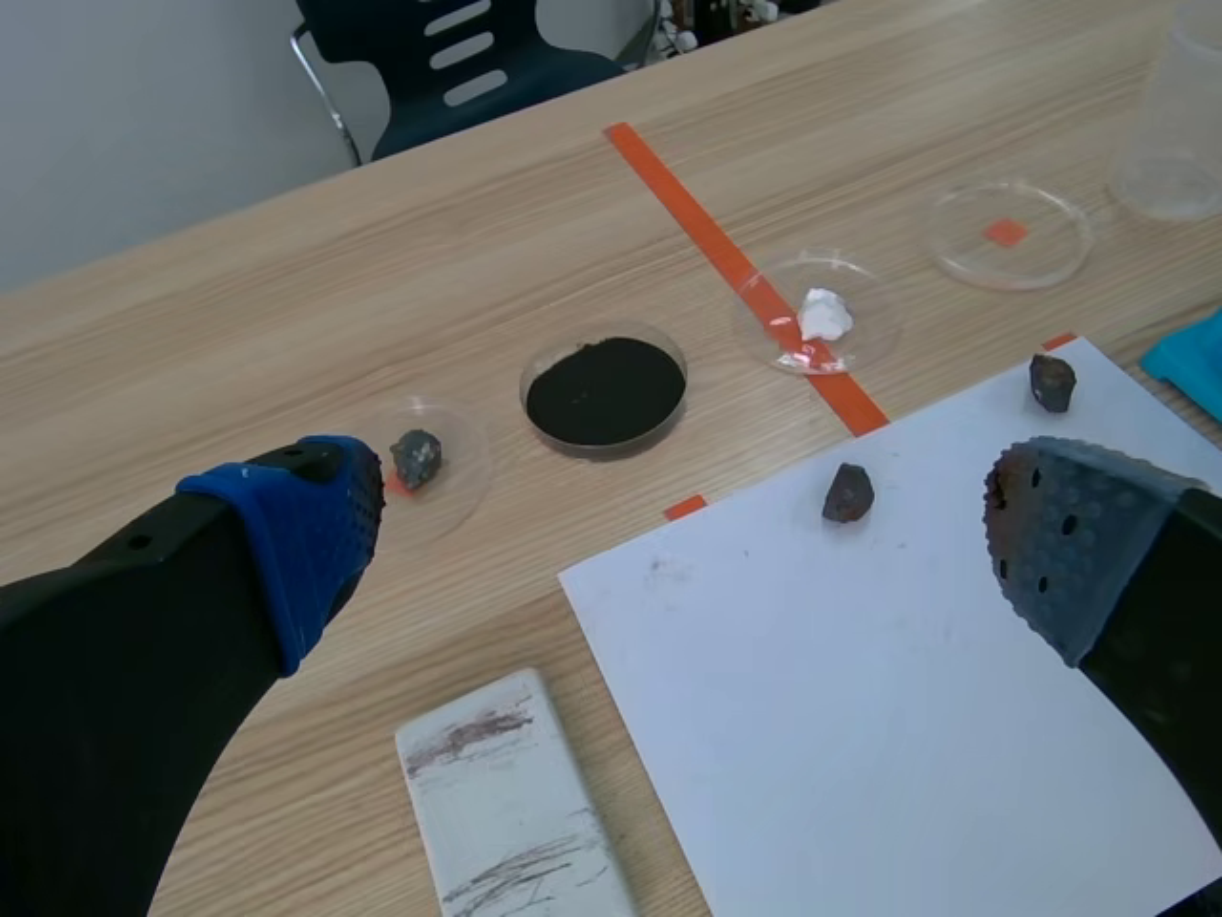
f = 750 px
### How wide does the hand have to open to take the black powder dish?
8.6 cm.

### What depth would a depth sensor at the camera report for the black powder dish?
39.9 cm.

